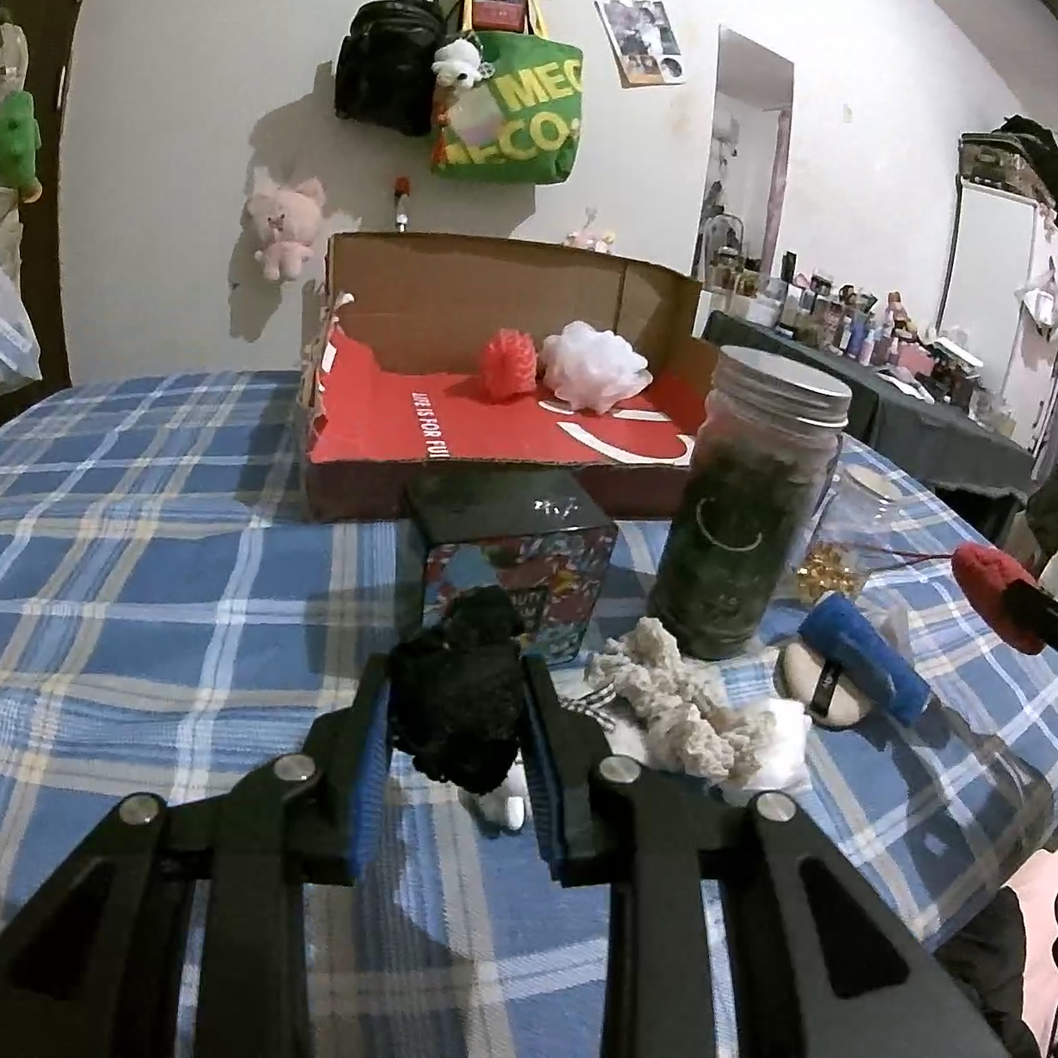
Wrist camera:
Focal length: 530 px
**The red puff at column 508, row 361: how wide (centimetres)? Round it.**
5 centimetres

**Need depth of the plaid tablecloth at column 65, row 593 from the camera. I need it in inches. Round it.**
8 inches

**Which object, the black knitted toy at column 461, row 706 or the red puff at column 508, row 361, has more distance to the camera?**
The red puff

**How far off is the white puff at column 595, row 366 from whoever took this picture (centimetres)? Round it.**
43 centimetres

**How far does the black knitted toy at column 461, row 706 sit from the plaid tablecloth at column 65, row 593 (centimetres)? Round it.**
21 centimetres

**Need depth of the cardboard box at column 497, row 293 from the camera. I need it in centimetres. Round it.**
46 centimetres

